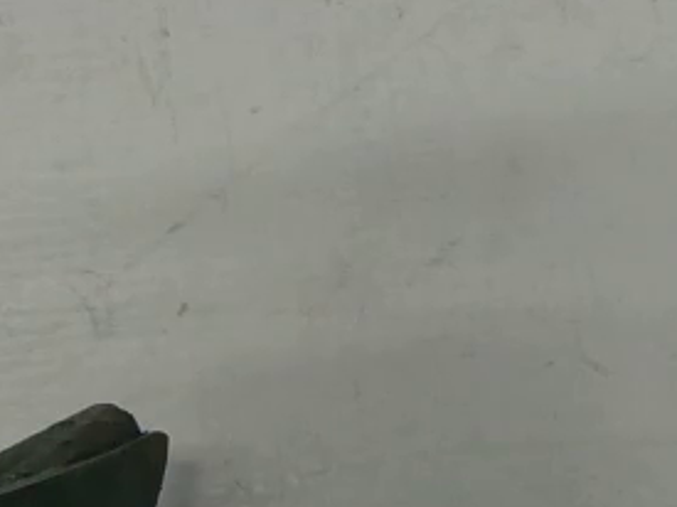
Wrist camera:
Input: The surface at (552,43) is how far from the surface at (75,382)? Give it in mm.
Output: About 107 mm
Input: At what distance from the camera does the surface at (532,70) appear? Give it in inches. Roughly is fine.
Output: About 8 in
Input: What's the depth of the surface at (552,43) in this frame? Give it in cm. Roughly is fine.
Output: About 21 cm
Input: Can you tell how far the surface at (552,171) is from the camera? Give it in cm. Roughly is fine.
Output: About 20 cm
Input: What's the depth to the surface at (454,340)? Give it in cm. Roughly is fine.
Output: About 18 cm
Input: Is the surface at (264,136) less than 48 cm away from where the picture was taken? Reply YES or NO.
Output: YES
